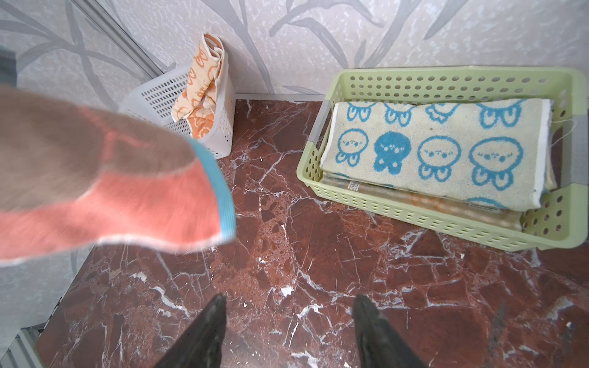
How much approach distance remains between the fingertips and the folded blue bunny towel located at (x=429, y=149)?

8.7 inches

How far ahead of the fingertips, along the approach axis, is the green basket located at (x=414, y=220)?

6.8 inches

To grab the folded blue bunny towel located at (x=429, y=149), do I steer left or right?

right

